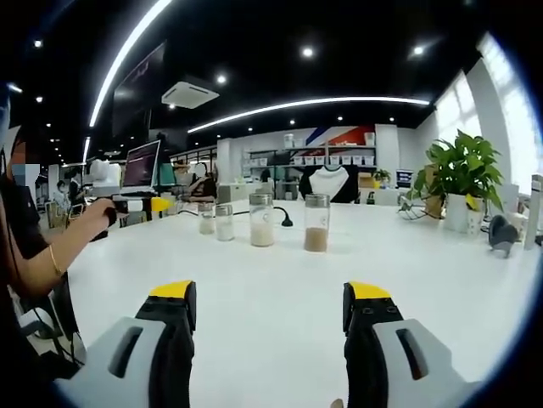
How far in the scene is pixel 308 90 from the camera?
130.89 inches

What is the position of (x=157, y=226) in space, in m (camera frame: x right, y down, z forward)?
(-0.416, 0.084, 0.571)

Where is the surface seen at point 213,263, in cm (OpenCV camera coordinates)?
(-10.9, 11.7, 32.5)

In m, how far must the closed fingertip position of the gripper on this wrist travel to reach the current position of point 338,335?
0.108

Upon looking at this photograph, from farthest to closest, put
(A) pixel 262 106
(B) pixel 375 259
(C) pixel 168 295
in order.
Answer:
(A) pixel 262 106
(B) pixel 375 259
(C) pixel 168 295

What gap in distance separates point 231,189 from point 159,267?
3.390 m

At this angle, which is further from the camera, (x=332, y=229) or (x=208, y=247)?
(x=332, y=229)

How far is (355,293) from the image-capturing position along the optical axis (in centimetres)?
8.5

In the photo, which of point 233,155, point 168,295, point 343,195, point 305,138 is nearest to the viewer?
point 168,295

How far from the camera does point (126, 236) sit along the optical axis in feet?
1.429

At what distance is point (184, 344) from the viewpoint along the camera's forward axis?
57 mm

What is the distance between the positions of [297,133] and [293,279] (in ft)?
18.527

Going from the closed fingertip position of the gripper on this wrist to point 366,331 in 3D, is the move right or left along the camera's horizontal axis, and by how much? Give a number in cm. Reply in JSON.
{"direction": "right", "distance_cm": 2.9}

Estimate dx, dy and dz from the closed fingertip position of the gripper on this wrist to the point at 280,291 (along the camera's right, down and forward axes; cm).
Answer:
(0.5, 7.3, 11.2)

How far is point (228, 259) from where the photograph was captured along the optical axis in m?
0.347

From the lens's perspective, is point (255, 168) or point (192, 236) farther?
point (255, 168)

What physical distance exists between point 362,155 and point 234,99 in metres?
3.619

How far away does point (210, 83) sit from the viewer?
2564mm

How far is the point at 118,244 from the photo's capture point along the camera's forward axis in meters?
0.367

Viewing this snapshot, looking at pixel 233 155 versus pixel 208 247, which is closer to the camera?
pixel 208 247

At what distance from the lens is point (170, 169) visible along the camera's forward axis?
1756 millimetres

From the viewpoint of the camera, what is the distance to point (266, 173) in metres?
5.535

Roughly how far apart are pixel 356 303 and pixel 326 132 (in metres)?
5.625

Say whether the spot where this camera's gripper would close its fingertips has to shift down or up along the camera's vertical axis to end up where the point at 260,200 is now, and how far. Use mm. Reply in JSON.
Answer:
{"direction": "up", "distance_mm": 64}

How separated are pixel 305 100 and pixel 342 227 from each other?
375.7 cm

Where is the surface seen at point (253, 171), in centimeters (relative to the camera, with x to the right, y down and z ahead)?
(-51.7, -105.0, 569.4)

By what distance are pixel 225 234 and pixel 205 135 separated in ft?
19.574
